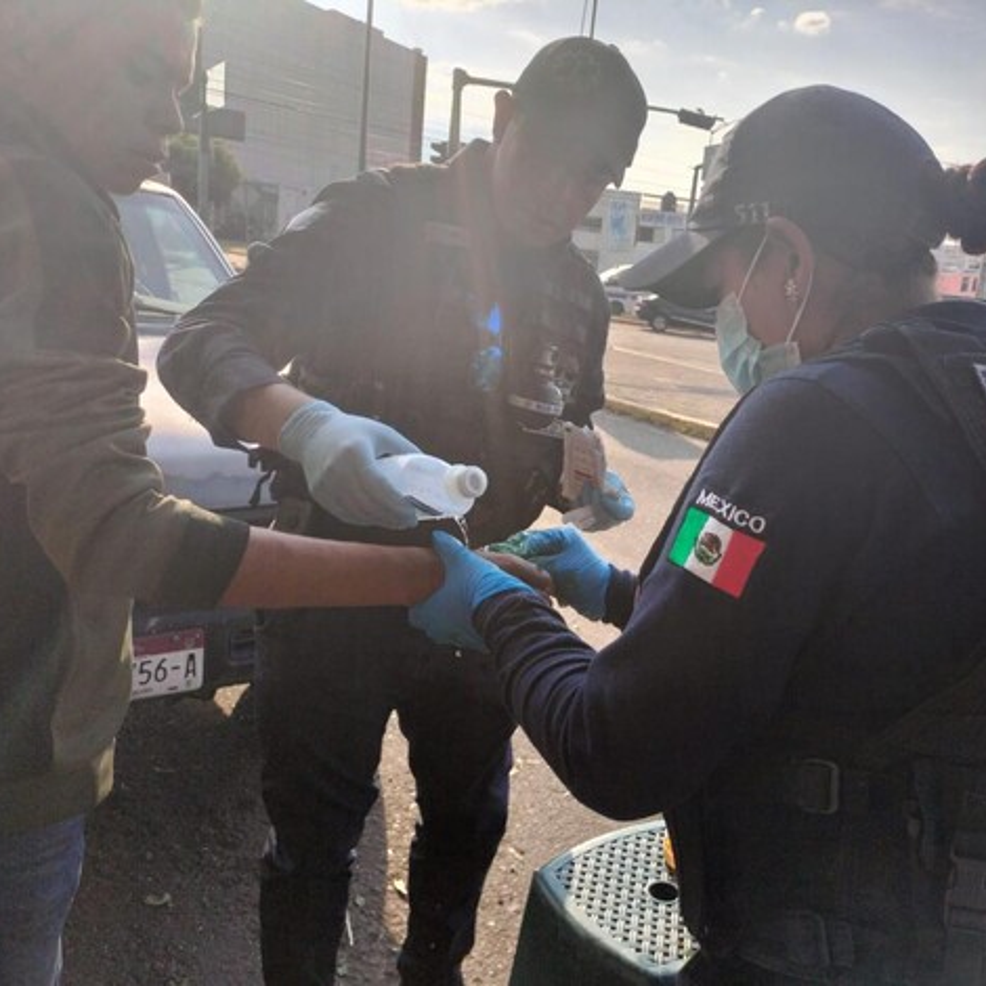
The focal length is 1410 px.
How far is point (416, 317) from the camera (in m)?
1.396
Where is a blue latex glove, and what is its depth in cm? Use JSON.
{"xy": [349, 464], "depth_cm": 118.9}
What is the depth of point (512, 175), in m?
1.433
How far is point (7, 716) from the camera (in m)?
1.016
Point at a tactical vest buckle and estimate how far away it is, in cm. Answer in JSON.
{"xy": [970, 892], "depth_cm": 92.4}
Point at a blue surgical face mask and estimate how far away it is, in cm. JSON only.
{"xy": [747, 347], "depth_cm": 119.4}
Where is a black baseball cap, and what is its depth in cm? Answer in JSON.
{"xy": [808, 187], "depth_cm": 102.2}
